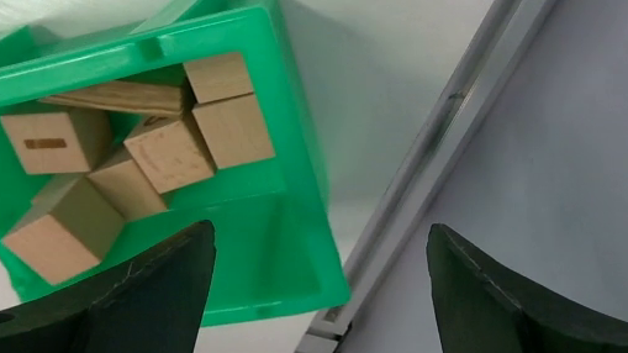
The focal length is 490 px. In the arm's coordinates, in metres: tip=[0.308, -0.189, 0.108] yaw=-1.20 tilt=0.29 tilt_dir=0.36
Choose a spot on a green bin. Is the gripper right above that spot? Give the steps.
Green bin: pixel (279, 262)
Where the gripper would land: (321, 194)
Gap right in the image ~ -0.021 m
Gap up in the image ~ -0.054 m
Image right, in the arm's axes = (cos(yaw), sin(yaw)) = (cos(-1.20), sin(-1.20)) = (0.362, -0.932)
Image up, in the arm's axes = (-sin(yaw), cos(yaw)) = (0.932, 0.362)
Move = gap right * image right + gap up * image up = -0.021 * (0.362, -0.932) + (-0.054) * (0.932, 0.362) = (-0.058, 0.000) m
Target = tip + move = (0.308, -0.189) + (-0.058, 0.000) = (0.250, -0.189) m
Distance to move = sqrt((-0.058)**2 + 0.000**2) = 0.058 m
Lined up (within 0.02 m)? 0.058 >= 0.02, so no
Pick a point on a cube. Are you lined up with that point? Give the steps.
Cube: pixel (68, 141)
Where the gripper would land: (321, 194)
Gap right in the image ~ -0.111 m
Gap up in the image ~ -0.006 m (as if seen from straight overhead; perspective puts the point's pixel above the landing spot)
Image right, in the arm's axes = (cos(yaw), sin(yaw)) = (cos(-1.20), sin(-1.20)) = (0.362, -0.932)
Image up, in the arm's axes = (-sin(yaw), cos(yaw)) = (0.932, 0.362)
Move = gap right * image right + gap up * image up = -0.111 * (0.362, -0.932) + (-0.006) * (0.932, 0.362) = (-0.046, 0.101) m
Target = tip + move = (0.308, -0.189) + (-0.046, 0.101) = (0.262, -0.088) m
Distance to move = sqrt((-0.046)**2 + 0.101**2) = 0.111 m
Lined up (within 0.02 m)? 0.111 >= 0.02, so no
